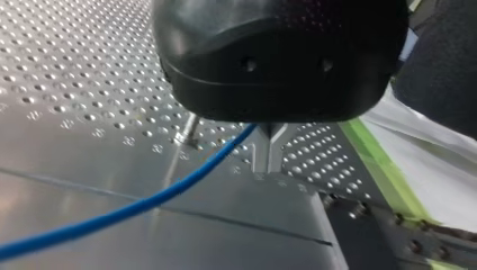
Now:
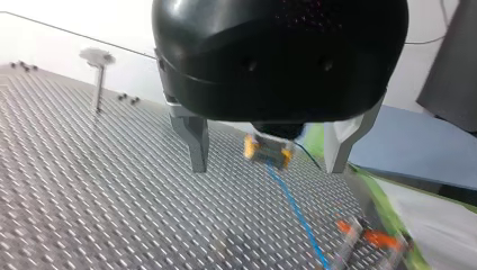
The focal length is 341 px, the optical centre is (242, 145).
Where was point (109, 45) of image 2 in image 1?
out of view
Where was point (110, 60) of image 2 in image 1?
out of view
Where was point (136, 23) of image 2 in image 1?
out of view
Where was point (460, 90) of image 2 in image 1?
out of view
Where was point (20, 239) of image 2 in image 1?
out of view
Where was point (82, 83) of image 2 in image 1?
out of view
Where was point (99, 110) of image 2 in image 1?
out of view
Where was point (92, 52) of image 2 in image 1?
out of view
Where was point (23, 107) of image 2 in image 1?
out of view
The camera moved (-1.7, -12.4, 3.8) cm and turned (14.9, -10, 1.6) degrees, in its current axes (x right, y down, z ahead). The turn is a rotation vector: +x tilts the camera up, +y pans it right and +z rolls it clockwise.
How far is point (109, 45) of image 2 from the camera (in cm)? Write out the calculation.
Same point in image 1: out of view, so can't triangulate
Depth ≈ 112.9 cm
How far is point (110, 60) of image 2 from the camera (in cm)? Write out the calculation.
Same point in image 1: out of view, so can't triangulate
Depth ≈ 63.2 cm
